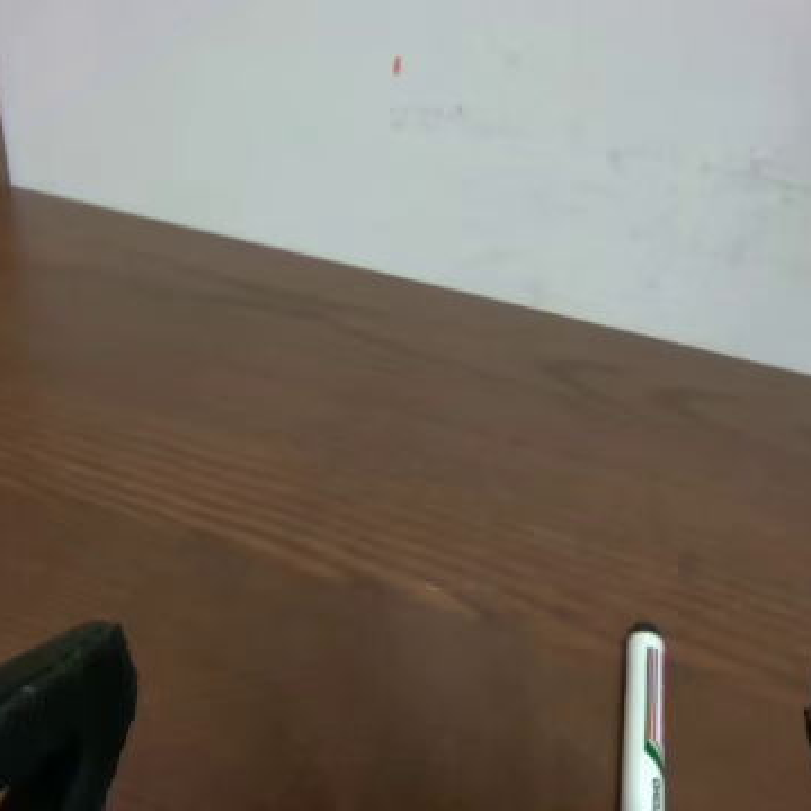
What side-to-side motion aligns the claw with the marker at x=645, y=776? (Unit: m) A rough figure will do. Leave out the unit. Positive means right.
+0.06

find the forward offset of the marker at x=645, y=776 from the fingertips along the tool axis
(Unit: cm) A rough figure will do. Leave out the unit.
10

